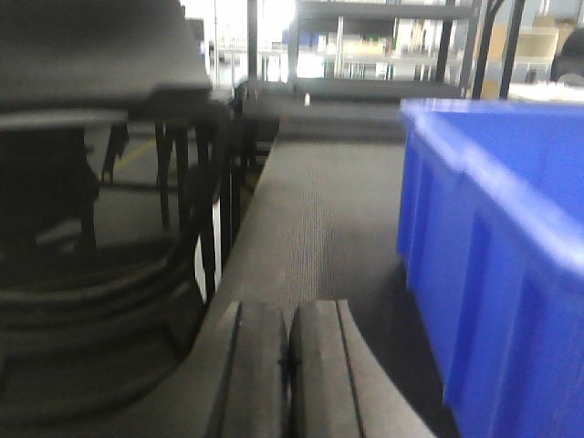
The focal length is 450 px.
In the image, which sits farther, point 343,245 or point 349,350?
point 343,245

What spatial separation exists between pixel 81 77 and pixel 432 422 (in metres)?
0.528

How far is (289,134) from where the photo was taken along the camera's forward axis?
104.1cm

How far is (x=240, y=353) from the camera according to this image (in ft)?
0.279

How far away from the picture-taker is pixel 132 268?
2.718 feet

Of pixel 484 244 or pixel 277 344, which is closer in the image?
pixel 277 344

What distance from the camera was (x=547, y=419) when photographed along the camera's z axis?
18.9 centimetres

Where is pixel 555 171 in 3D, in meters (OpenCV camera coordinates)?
(0.274, -0.030, 0.455)

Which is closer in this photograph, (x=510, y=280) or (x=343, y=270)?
(x=510, y=280)

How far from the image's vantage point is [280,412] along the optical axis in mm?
72

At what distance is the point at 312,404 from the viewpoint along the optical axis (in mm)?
72

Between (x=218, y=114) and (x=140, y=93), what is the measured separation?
0.134 m

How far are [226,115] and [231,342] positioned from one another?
66.0cm

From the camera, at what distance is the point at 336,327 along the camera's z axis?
0.093 m

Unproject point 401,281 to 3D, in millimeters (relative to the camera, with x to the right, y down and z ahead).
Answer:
(120, 80, 449)

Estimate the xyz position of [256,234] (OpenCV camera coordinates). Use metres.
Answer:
(-0.030, 0.042, 0.557)

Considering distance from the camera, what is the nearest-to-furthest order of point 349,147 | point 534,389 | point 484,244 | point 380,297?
point 534,389 < point 484,244 < point 380,297 < point 349,147

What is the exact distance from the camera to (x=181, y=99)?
0.666m

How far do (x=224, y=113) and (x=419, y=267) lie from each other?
1.409 feet

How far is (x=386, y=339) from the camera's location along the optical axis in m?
0.366

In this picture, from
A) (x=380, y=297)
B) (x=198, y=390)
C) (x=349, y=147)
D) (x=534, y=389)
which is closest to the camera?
(x=198, y=390)

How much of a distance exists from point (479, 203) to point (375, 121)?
2.626 feet

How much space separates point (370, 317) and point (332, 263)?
0.099m
